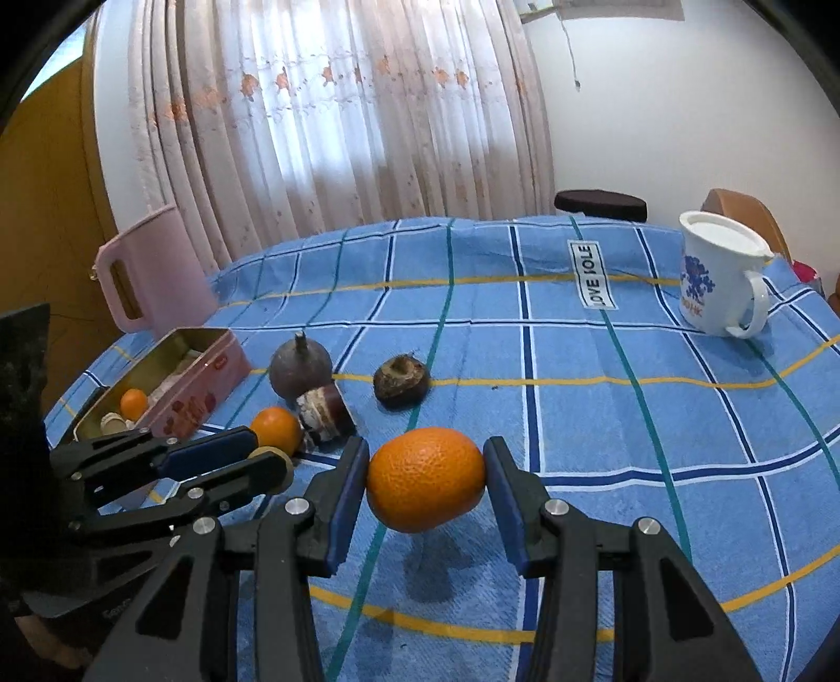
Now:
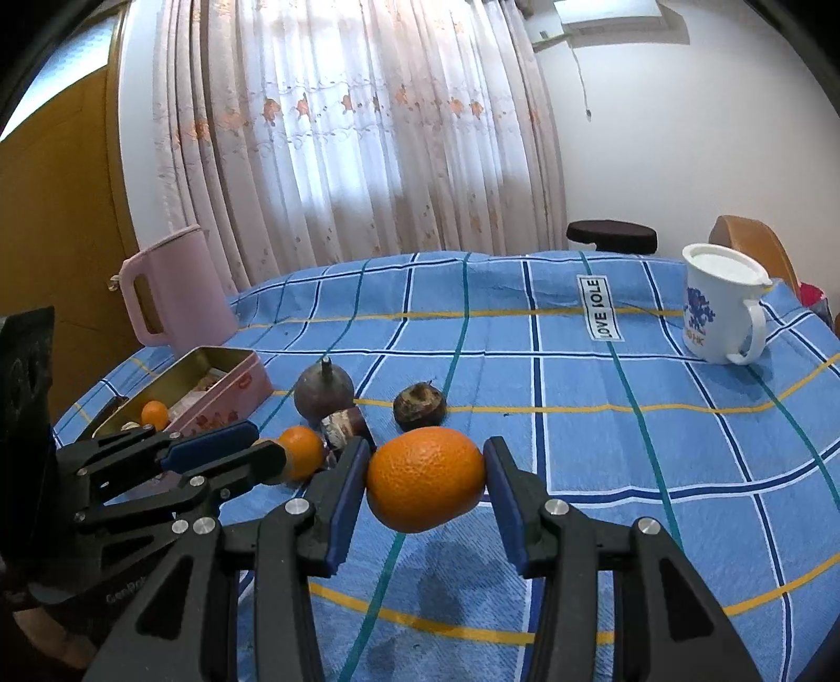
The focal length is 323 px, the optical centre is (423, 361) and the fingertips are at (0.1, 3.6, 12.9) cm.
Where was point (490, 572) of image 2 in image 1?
[481, 564]
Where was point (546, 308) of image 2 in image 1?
[535, 274]
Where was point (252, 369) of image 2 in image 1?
[227, 348]
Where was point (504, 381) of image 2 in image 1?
[492, 351]
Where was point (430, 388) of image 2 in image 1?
[412, 360]
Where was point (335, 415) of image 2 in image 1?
[311, 393]
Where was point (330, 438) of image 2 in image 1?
[305, 419]
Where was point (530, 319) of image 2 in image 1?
[518, 286]
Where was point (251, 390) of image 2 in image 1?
[227, 370]
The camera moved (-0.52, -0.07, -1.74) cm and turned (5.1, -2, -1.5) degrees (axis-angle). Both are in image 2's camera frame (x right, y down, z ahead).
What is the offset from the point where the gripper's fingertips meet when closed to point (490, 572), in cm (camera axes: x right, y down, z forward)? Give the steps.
In image 1: (481, 564)
Lens distortion: too large to triangulate
Depth by eye ≈ 13.0 cm
Right of the camera ≈ 3.2 cm
Down from the camera ≈ 10.2 cm
Offset = (right, down, depth) - fingertips = (3.2, 10.2, 13.0) - (0.1, 3.6, 12.9) = (3.1, 6.6, 0.1) cm
Would closing now pinch that exact spot? no
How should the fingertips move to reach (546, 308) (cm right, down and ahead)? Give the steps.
In image 1: (535, 274)
Lens distortion: small
With the camera's turn undone = (535, 274) rotated by (-5.1, 2, 1.5) degrees = (547, 306)
Disparity in y = 306 - 308 = -2 px, too small to triangulate
Depth by eye ≈ 33.9 cm
Right of the camera ≈ 13.8 cm
Down from the camera ≈ -5.9 cm
Offset = (right, down, depth) - fingertips = (13.8, -5.9, 33.9) - (0.1, 3.6, 12.9) = (13.7, -9.5, 21.0) cm
Would closing now pinch that exact spot? no
